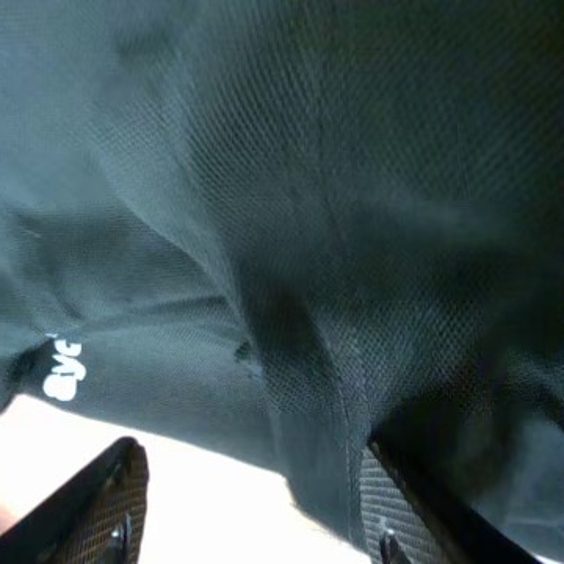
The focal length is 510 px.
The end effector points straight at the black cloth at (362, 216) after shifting 0.02m to the right and 0.05m up.
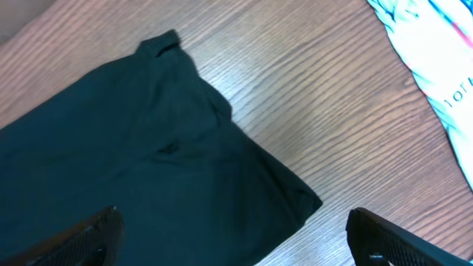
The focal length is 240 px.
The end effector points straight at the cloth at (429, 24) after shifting 0.24m to the right and 0.07m up.
